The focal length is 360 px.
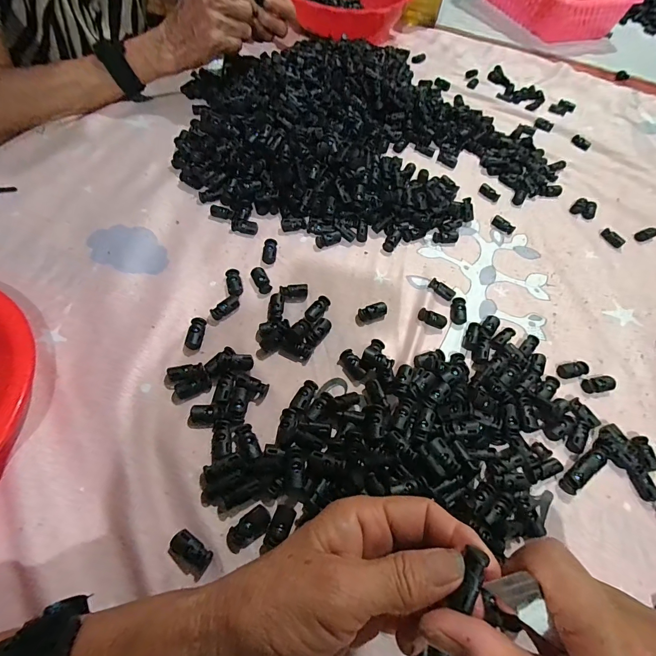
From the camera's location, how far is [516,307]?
371mm

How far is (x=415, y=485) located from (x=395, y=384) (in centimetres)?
8.3

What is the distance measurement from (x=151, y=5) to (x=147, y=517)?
31.50 inches

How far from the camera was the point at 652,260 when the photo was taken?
0.426 metres

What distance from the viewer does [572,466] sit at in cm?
28.6

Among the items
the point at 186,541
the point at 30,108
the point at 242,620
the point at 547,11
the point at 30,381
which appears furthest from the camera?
the point at 547,11

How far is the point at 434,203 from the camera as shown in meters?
0.413

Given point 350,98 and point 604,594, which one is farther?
point 350,98

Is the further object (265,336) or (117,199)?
(117,199)

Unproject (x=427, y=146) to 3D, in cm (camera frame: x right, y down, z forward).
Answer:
(13.7, -25.1, 49.7)

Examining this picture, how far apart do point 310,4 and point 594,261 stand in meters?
0.574

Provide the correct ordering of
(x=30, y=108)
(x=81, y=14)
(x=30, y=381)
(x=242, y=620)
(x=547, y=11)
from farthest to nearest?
(x=547, y=11)
(x=81, y=14)
(x=30, y=108)
(x=30, y=381)
(x=242, y=620)

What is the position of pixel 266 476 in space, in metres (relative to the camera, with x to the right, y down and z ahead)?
(-0.044, 0.107, 0.259)

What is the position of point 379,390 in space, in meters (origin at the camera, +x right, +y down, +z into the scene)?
(0.043, 0.052, 0.300)

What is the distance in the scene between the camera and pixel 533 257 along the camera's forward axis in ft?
1.336

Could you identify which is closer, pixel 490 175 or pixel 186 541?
pixel 186 541

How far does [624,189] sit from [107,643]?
2.224 ft

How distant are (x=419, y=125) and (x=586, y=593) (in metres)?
0.524

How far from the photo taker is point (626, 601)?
155 mm

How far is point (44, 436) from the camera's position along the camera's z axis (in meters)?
0.263

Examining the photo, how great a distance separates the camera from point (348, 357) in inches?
12.57

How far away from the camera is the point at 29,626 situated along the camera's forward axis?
16.8 centimetres

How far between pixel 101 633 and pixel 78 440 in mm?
144
